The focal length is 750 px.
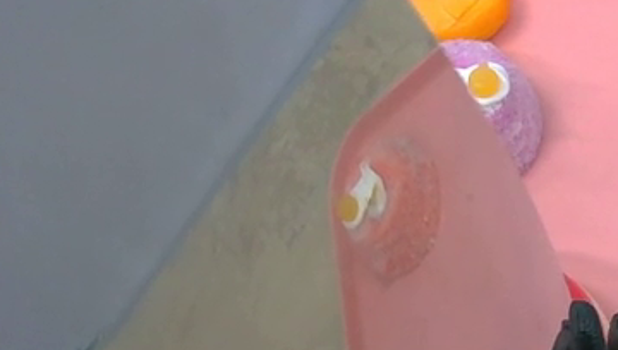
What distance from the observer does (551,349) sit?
0.405 feet

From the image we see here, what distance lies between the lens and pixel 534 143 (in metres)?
0.255

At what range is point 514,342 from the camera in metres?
0.112

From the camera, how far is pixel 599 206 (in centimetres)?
24.4

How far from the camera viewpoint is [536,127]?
0.256 metres

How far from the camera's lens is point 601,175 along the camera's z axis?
0.249 meters

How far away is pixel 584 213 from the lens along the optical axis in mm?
245
